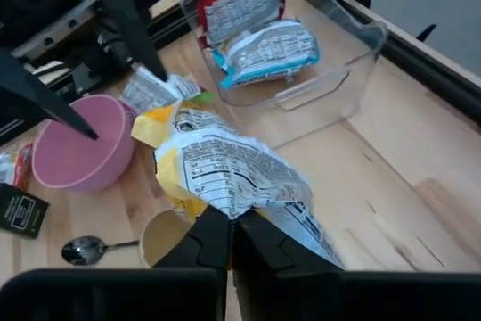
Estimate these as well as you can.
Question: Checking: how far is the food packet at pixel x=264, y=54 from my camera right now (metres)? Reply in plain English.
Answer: Maybe 0.379 metres.

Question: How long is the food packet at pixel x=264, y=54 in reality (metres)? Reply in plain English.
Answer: My estimate is 0.133 metres.

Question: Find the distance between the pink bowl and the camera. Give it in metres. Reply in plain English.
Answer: Maybe 0.443 metres.

